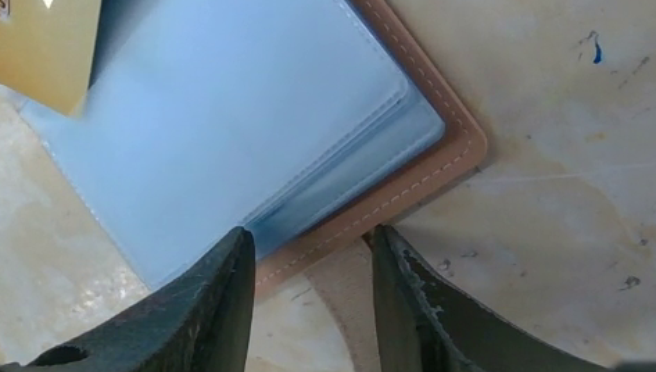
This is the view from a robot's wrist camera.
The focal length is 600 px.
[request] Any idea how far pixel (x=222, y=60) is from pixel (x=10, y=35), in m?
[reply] Roughly 0.055 m in a straight line.
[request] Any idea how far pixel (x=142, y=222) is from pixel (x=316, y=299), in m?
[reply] Roughly 0.051 m in a straight line.
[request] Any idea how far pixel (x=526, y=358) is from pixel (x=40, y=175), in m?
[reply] Roughly 0.156 m in a straight line.
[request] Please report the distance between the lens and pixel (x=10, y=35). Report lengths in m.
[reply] The camera is 0.142 m from pixel (x=10, y=35).
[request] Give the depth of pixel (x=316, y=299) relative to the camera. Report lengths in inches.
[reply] Depth: 6.5 in.
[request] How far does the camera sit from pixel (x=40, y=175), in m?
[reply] About 0.181 m from the camera.
